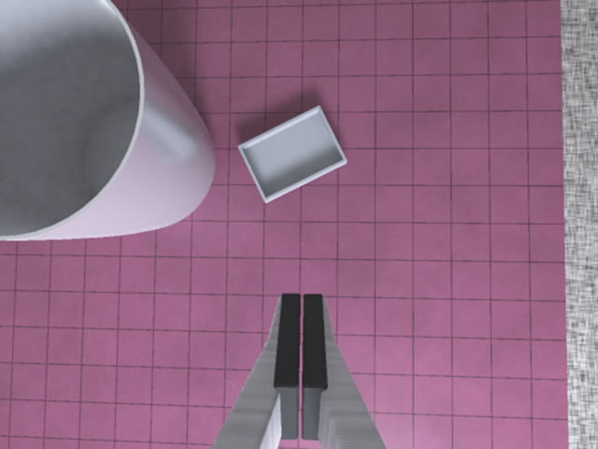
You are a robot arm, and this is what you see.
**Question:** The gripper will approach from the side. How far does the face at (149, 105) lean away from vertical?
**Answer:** 0 deg

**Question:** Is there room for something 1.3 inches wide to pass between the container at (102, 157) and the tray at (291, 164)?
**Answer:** No

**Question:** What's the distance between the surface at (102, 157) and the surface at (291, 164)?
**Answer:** 6.5 inches

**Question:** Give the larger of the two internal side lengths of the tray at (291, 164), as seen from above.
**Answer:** 2.8 inches

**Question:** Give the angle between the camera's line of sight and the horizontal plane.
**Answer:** 87 deg

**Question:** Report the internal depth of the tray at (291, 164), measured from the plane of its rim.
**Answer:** 0.3 inches

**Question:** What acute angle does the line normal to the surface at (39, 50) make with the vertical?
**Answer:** 88 deg

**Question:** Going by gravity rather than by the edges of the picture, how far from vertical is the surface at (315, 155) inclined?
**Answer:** 90 deg

